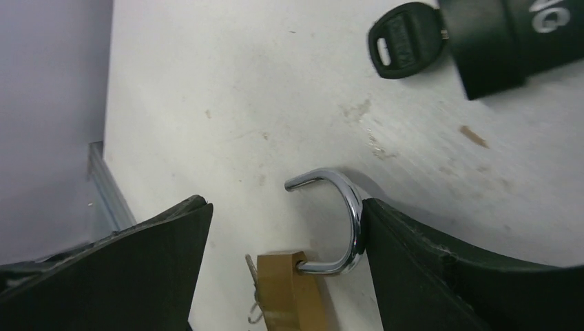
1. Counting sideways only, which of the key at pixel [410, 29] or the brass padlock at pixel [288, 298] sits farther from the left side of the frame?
the key
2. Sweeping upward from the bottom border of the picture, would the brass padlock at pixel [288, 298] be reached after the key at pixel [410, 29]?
no
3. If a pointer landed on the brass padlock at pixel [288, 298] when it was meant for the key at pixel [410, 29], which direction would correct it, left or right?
right
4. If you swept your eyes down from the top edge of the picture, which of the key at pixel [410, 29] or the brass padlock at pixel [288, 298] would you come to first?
the key
